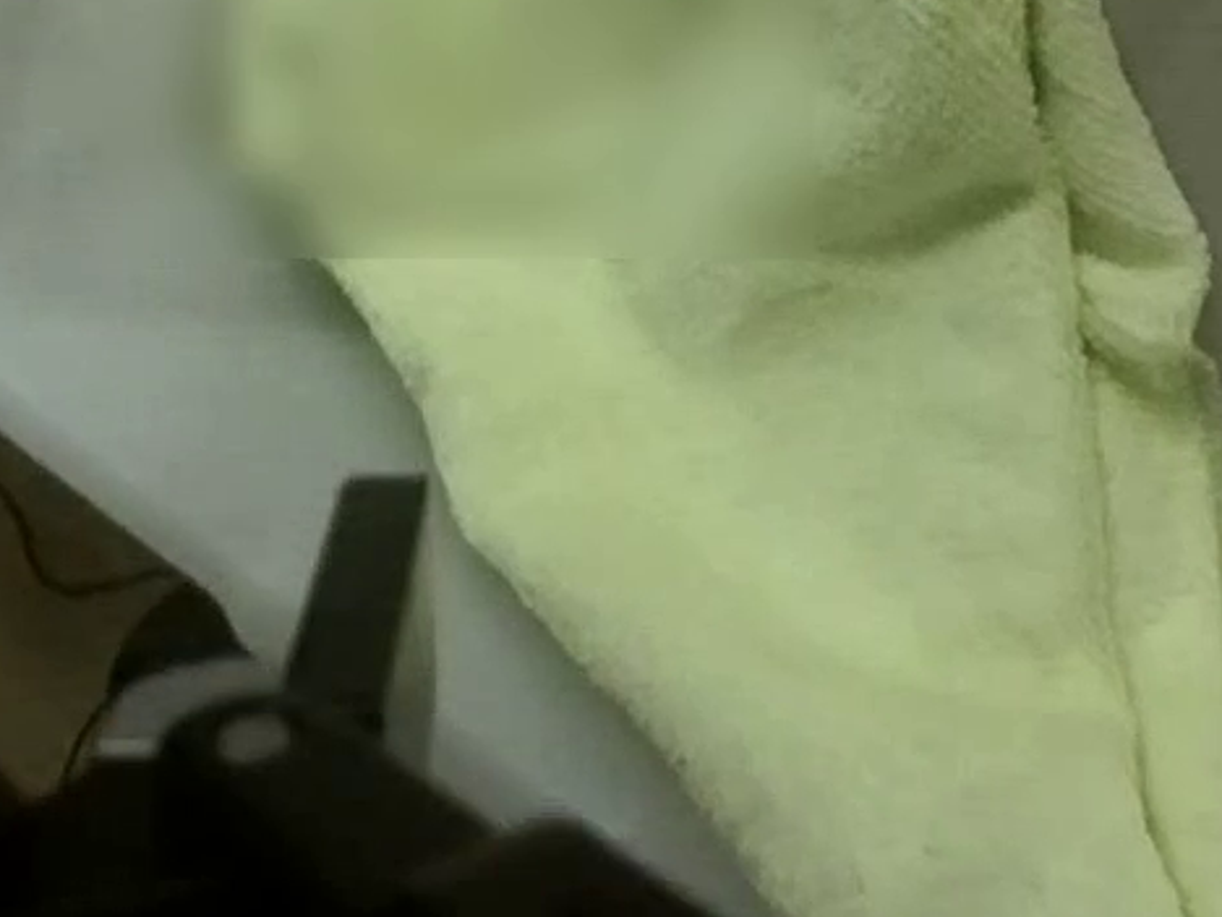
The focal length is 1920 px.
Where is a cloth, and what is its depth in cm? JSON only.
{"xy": [693, 126], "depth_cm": 33.4}
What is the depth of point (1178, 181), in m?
0.33
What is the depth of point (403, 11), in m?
0.34
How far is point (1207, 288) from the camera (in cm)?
31.8
